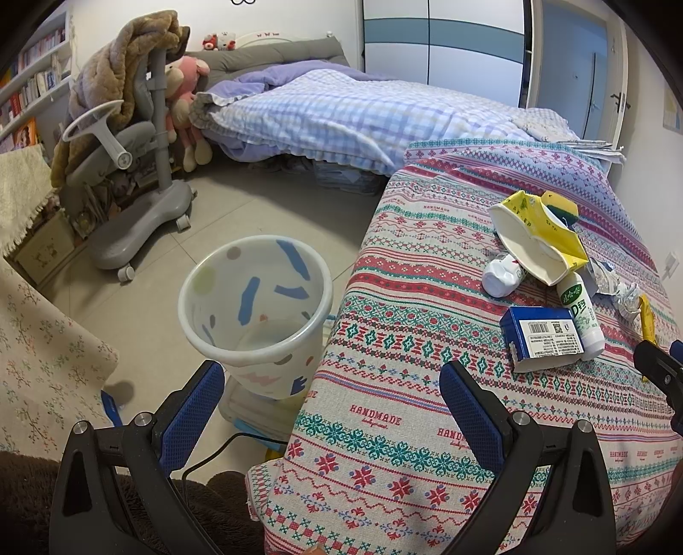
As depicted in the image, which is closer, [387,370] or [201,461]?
[387,370]

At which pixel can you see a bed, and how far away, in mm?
(341,115), 587 mm

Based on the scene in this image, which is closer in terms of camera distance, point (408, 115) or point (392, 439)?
point (392, 439)

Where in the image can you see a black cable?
(222, 448)

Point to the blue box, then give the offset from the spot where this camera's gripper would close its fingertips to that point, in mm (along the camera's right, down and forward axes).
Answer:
[542, 337], offset (177, 7, 39)

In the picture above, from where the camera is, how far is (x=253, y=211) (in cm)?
92.7

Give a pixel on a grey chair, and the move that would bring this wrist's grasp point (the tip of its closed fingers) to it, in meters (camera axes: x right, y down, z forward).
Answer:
[161,121], offset (-0.711, -0.720, 0.603)

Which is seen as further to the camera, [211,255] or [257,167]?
[257,167]

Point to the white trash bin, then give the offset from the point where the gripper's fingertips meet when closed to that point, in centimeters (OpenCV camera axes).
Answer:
(256, 307), offset (-12.7, -0.4, 28.3)

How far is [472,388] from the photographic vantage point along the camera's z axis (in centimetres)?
8.2

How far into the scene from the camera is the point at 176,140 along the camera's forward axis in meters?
1.089

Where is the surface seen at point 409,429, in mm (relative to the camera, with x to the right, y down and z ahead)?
(52, 98, 160)

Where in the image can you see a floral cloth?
(38, 354)

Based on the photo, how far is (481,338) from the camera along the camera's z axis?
0.203 meters

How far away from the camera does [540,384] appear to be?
165mm

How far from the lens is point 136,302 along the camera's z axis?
64.6 cm

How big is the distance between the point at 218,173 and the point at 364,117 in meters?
1.009

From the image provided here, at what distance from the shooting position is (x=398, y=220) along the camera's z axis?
334 mm

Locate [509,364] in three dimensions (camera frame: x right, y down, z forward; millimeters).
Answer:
(150, 65, 183)

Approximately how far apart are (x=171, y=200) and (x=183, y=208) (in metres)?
0.082

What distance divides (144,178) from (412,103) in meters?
1.358

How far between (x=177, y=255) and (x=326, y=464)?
85.8 centimetres

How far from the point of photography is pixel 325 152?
0.688 metres
